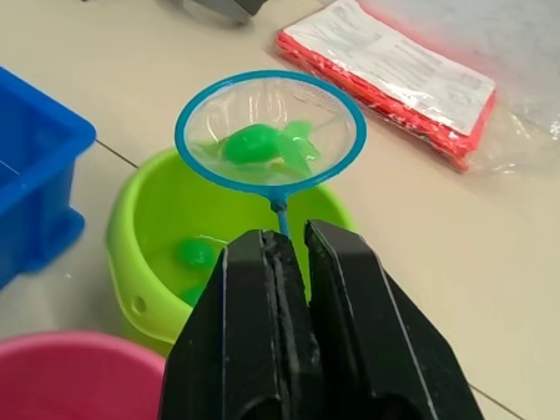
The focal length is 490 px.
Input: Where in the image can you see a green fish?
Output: (x=266, y=145)
